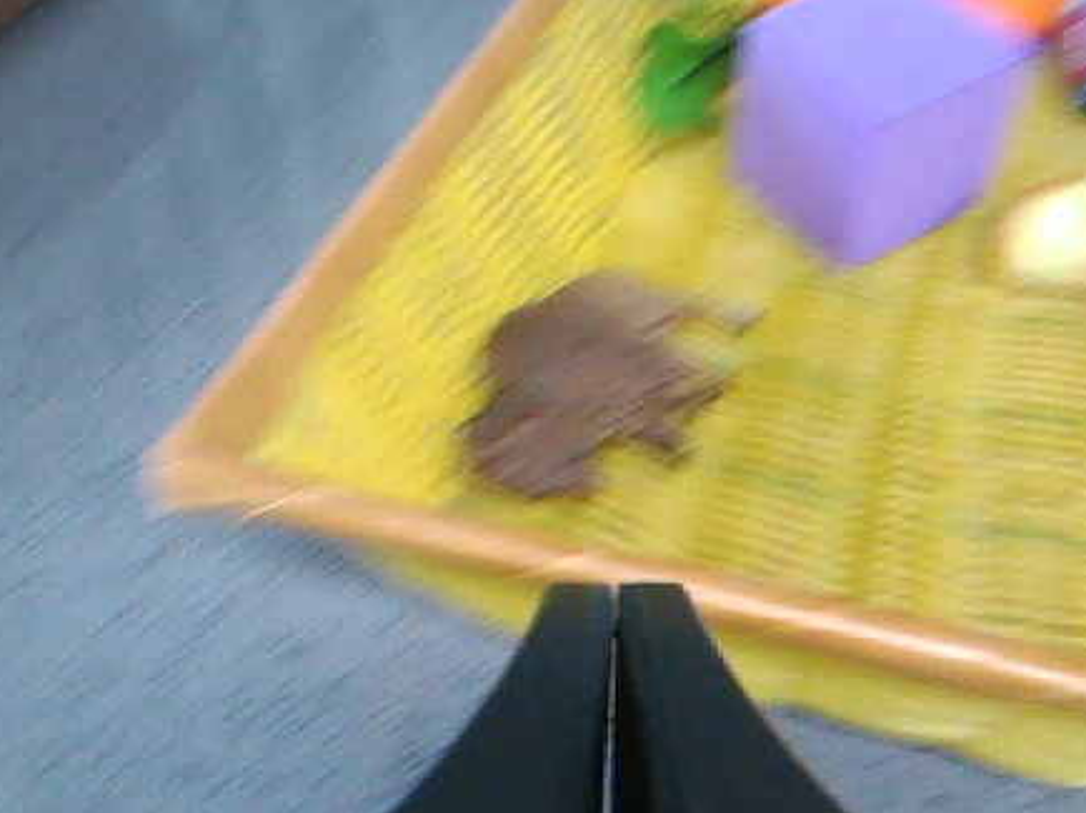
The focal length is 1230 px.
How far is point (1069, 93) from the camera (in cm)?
43.9
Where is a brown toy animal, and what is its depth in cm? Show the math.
Position in the image: (586, 366)
Edges: (486, 359), (689, 417)
Size in the image = √((689 − 486)² + (417 − 359)²) = 211 px
True size ≈ 5.3 cm
Distance = focal length × true size / size in the image = 1230 × 5.3 / 211 = 30.9 cm
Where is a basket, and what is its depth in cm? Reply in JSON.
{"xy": [937, 536], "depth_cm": 29.8}
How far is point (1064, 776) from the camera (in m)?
0.25
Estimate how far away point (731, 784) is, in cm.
7.9
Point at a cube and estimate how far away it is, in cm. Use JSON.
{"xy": [882, 83], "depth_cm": 34.6}
